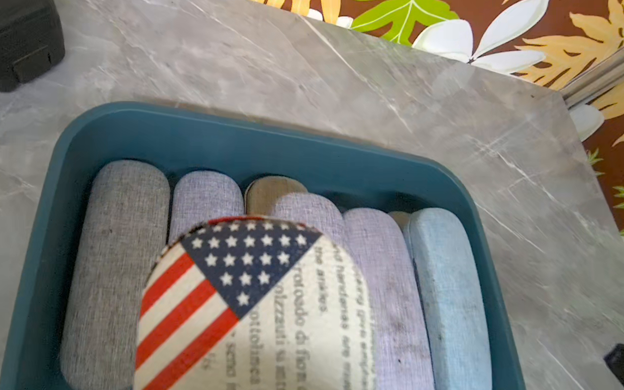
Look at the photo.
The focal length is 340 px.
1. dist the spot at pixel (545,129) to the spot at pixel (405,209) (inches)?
Roughly 14.6in.
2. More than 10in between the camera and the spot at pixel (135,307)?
Nope.
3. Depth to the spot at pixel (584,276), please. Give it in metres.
Roughly 0.506m.
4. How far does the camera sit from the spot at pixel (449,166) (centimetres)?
Roughly 47.8cm.
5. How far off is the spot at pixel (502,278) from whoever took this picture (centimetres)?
Roughly 43.6cm.
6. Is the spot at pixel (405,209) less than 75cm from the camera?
Yep.
